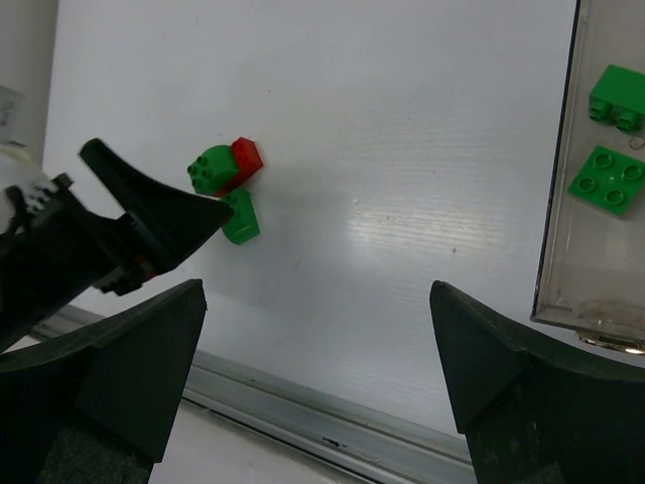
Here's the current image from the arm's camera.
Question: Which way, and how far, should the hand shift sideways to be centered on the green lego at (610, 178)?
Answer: right by 168 millimetres

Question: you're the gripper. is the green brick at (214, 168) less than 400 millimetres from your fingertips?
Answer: yes

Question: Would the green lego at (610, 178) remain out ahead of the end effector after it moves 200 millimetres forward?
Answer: no

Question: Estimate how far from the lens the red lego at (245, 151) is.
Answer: 388 millimetres

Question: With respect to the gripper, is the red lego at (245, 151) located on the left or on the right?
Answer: left

